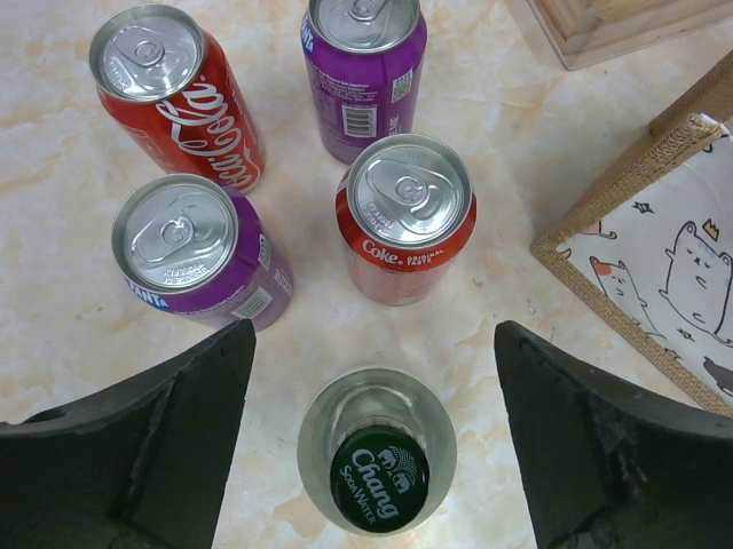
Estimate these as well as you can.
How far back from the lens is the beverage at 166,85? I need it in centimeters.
20.5 cm
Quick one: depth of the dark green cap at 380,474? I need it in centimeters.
11.2 cm
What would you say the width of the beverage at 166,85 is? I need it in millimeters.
62 mm
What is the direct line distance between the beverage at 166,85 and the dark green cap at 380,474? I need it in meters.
0.192 m
